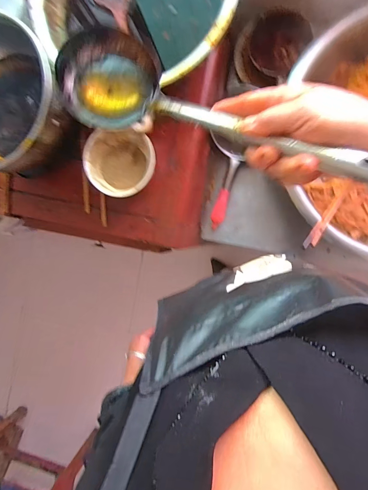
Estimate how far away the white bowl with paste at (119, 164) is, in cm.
58.1
